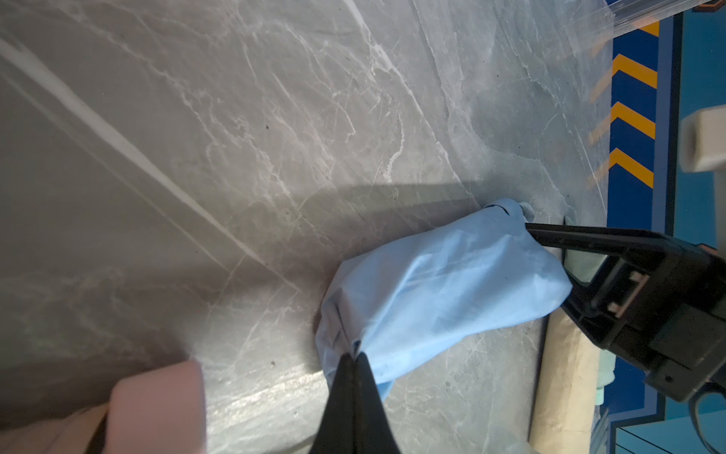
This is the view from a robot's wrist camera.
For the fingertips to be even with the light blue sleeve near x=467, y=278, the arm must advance 5 centimeters.
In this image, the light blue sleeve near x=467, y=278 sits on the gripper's right.
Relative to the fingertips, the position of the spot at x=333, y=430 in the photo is lower.
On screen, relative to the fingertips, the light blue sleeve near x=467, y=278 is higher.
